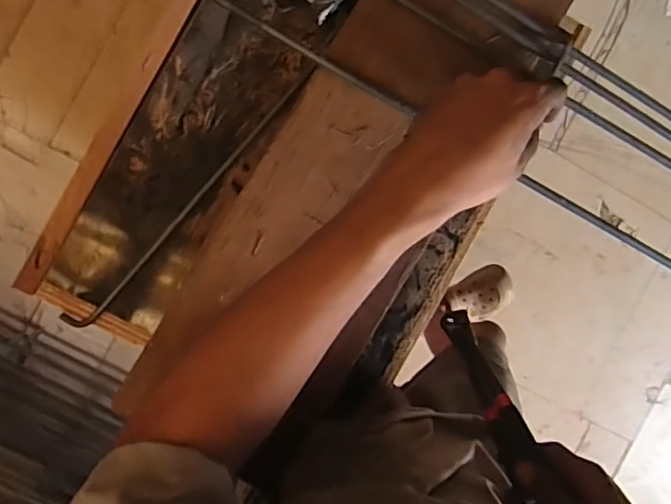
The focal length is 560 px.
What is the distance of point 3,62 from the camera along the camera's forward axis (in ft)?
4.440

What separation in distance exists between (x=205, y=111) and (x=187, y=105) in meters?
0.017

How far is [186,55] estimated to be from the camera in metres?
0.519

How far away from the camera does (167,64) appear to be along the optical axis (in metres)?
0.519

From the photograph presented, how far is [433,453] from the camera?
0.526 meters

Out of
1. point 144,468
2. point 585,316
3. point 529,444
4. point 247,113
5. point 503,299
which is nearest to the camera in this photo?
point 144,468

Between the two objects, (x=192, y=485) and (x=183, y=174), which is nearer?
(x=192, y=485)

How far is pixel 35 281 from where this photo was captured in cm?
53.8

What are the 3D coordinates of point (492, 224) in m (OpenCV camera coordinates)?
(0.421, -0.076, 1.482)

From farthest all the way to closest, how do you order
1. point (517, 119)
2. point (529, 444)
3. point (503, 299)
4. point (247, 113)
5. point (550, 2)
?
point (503, 299)
point (247, 113)
point (529, 444)
point (550, 2)
point (517, 119)

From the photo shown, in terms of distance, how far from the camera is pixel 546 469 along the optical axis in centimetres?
46.6

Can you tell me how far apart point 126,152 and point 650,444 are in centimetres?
172.3

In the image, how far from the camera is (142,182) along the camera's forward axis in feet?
1.747

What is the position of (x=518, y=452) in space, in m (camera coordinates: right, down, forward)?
(0.154, 0.166, 0.479)

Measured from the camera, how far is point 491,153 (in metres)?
0.320

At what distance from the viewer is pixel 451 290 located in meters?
1.381

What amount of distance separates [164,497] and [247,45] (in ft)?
1.284

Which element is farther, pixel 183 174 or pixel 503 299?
pixel 503 299

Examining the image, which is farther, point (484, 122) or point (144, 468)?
point (484, 122)

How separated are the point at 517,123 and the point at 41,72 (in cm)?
136.3

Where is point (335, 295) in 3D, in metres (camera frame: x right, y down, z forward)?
(0.001, 0.024, 0.325)

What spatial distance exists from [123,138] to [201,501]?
1.168ft

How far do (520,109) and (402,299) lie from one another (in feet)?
0.943
